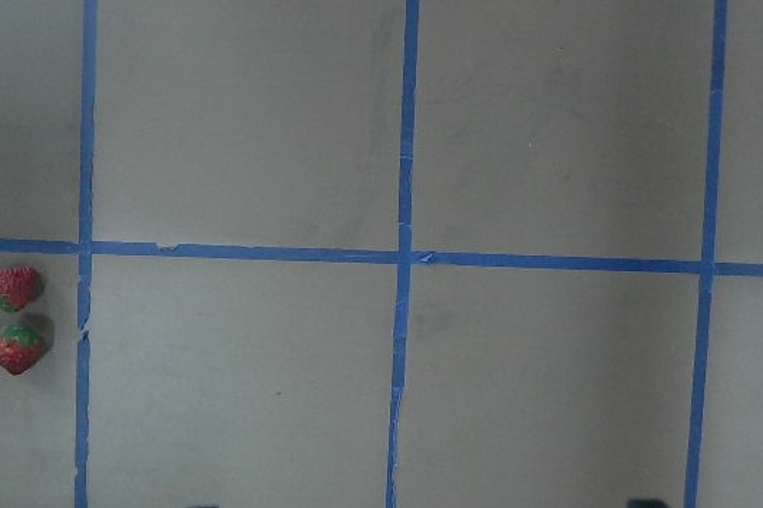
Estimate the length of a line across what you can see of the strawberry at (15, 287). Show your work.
True size ≈ 3.1 cm
Endpoints: (1, 270), (28, 304)
Apparent size = √((28 - 1)² + (304 - 270)²) = 43 px
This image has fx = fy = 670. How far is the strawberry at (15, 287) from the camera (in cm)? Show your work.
Distance from the camera = focal length · true size / apparent size = 670 · 3.1 / 43 = 48.3 cm
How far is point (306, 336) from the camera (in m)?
0.514
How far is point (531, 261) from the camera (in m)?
0.514
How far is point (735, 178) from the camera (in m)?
0.513
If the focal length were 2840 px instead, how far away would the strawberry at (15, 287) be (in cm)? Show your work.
Distance from the camera = focal length · true size / apparent size = 2840 · 3.1 / 43 = 204.7 cm
